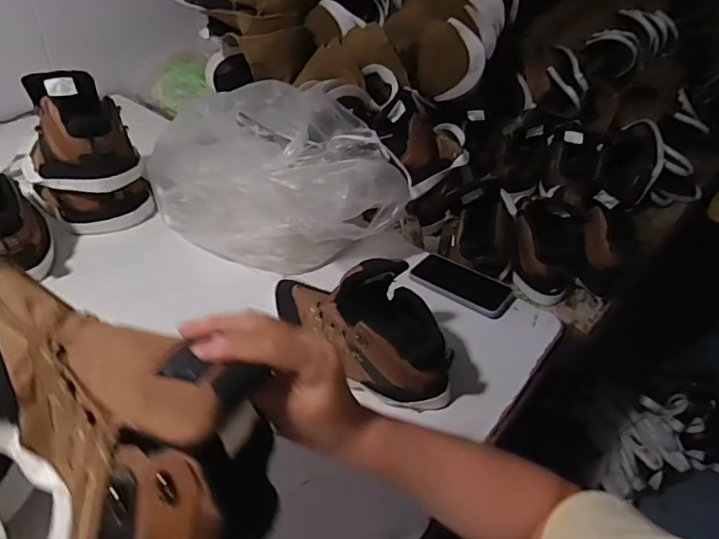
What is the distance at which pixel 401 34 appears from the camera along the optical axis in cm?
130.4

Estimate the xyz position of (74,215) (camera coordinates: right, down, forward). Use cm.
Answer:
(-46.4, -8.9, 86.5)

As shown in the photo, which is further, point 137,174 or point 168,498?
point 137,174

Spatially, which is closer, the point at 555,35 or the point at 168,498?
the point at 168,498

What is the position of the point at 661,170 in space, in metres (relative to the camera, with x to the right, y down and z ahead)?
(0.711, -0.233, 1.171)

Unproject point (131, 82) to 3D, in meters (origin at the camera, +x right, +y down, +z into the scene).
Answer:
(-0.581, -0.479, 1.345)

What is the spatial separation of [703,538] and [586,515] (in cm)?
138.9

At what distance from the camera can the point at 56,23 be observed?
1187 mm

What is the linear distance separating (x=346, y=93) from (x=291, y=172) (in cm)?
39.9

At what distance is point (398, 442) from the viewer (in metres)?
0.362

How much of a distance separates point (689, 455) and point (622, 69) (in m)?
1.107

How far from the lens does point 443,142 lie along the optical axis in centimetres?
97.5

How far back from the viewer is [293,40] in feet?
3.666

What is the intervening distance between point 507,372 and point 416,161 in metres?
0.445

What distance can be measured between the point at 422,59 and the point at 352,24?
198mm

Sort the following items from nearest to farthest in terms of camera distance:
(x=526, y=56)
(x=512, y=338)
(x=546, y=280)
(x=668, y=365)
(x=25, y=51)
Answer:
(x=512, y=338)
(x=546, y=280)
(x=25, y=51)
(x=668, y=365)
(x=526, y=56)

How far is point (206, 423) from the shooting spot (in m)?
0.268

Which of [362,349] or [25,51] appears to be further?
[25,51]

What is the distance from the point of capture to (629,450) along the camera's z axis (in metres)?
1.283

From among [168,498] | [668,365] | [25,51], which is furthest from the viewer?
[668,365]

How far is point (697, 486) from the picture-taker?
1397 millimetres

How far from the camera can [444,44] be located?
120.7 centimetres

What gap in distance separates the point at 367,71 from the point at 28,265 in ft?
2.408
